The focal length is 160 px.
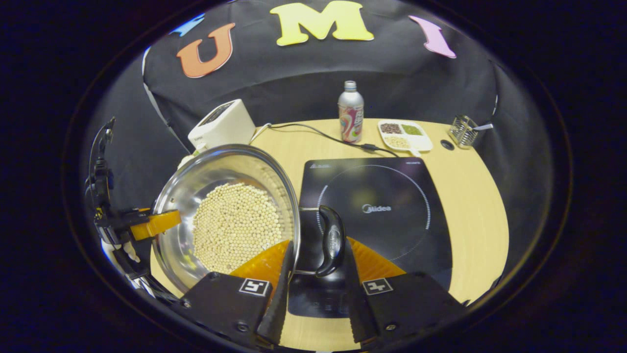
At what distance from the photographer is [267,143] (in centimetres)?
51.0

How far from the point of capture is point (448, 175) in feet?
1.012

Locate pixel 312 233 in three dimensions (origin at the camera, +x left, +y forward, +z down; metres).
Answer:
(0.004, 0.237, 0.094)

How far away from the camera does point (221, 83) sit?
46.4 cm

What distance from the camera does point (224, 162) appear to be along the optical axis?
226 mm

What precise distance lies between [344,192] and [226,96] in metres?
0.678

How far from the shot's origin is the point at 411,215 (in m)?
0.233

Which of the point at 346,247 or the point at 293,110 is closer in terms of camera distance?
the point at 346,247

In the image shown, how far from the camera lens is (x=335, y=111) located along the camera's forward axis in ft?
2.016

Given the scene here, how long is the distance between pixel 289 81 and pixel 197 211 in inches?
23.02

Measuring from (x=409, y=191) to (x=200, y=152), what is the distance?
542 mm

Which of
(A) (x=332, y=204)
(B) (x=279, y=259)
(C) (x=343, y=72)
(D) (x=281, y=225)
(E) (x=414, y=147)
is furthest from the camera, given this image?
(C) (x=343, y=72)

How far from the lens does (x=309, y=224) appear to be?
0.246m

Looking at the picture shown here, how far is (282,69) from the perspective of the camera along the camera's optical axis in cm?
45.1

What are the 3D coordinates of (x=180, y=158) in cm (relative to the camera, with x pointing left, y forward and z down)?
(81.2, 68.4, -14.8)

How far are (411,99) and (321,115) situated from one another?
1.356 feet

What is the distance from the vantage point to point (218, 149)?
0.215 metres

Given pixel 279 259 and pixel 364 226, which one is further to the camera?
pixel 364 226

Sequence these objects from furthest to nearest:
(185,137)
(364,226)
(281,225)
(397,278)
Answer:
(185,137)
(364,226)
(281,225)
(397,278)

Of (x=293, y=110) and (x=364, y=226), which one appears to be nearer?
(x=364, y=226)

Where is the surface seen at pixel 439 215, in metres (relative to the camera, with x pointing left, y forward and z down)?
(-0.228, 0.217, 0.073)

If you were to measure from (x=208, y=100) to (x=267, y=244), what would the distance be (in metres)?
0.760

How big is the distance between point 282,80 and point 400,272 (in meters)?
0.687
